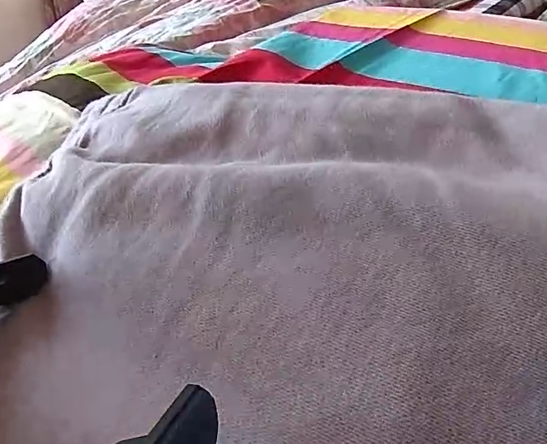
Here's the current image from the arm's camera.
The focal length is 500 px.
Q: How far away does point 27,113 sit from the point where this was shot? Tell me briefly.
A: About 482 millimeters.
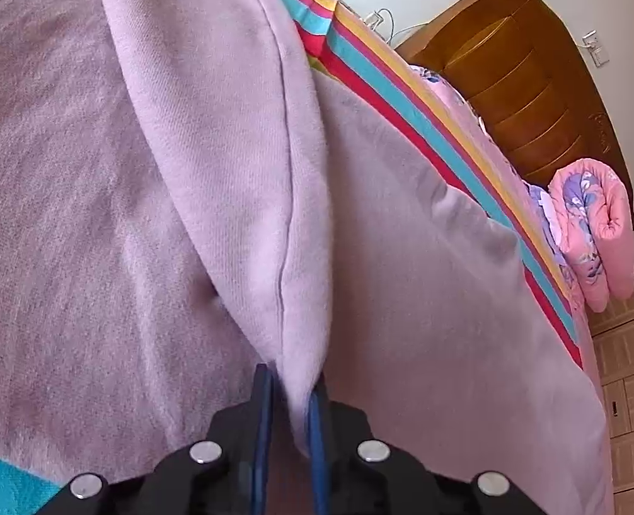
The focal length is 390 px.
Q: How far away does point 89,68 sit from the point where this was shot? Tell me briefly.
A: About 125 millimeters.
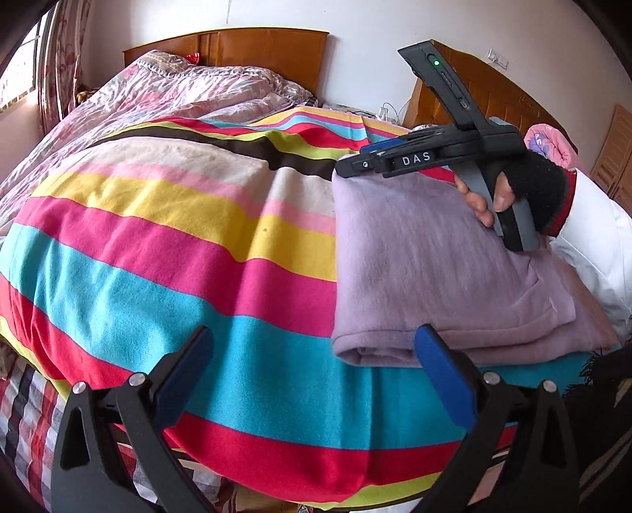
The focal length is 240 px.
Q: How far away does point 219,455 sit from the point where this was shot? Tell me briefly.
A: About 88 millimeters.
